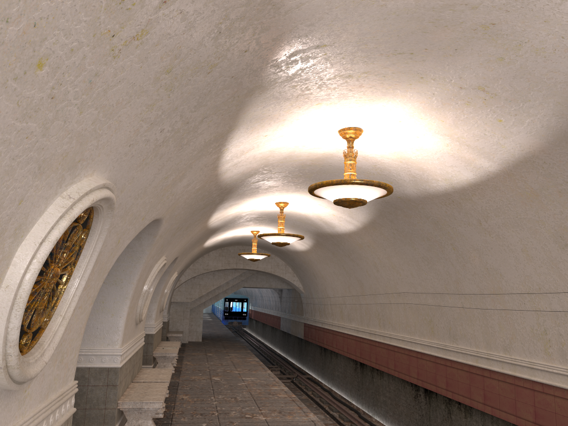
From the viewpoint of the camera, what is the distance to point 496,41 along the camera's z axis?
381cm

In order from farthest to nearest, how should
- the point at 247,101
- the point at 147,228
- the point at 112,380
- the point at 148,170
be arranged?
the point at 112,380 → the point at 147,228 → the point at 247,101 → the point at 148,170

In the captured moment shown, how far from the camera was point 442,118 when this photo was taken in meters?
5.27

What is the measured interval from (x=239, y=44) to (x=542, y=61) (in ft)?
8.27

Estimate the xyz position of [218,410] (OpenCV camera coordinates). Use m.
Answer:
(-1.16, 3.47, 8.66)

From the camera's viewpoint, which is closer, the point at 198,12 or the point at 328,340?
the point at 198,12

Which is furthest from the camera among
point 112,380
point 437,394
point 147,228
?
point 437,394

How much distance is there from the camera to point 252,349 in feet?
97.8

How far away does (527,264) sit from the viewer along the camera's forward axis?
21.2 ft

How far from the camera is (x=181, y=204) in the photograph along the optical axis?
6194 mm

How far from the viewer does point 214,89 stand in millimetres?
3366

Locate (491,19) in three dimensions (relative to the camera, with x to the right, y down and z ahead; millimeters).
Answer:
(1494, -1394, 3538)

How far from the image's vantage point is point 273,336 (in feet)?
94.6

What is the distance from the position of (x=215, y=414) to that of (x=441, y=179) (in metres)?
5.37

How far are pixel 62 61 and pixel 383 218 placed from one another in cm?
805

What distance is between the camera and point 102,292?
268 inches

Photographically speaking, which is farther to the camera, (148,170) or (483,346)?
(483,346)

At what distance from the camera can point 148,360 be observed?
12479mm

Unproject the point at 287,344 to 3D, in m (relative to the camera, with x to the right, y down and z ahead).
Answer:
(0.18, 6.55, 24.56)

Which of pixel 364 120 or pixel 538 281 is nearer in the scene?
pixel 364 120

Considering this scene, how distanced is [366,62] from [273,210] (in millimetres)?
7619

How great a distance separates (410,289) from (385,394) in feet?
10.9

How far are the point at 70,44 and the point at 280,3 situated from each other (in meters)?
1.43
